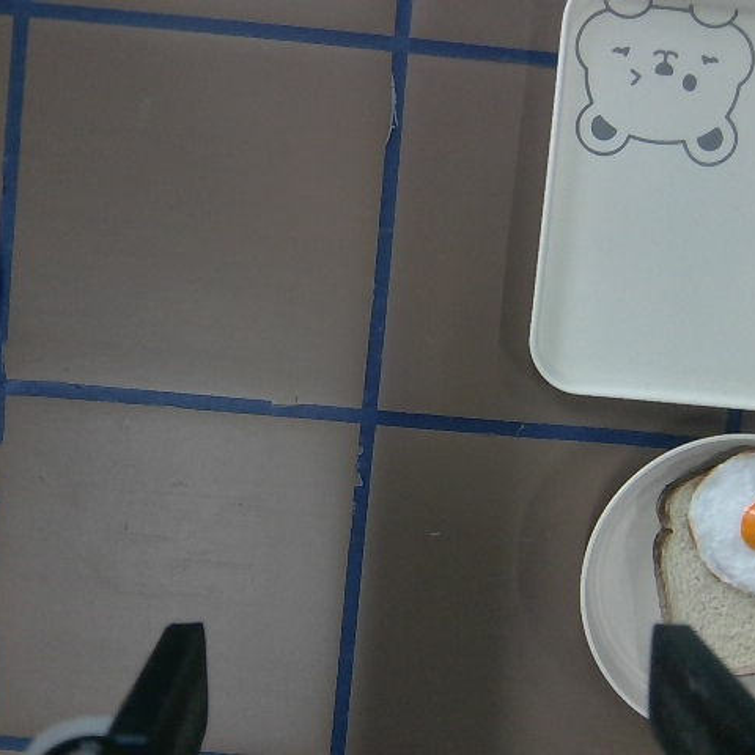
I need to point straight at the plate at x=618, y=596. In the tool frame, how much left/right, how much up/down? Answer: 152mm to the right, then 121mm down
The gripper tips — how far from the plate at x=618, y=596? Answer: 365mm
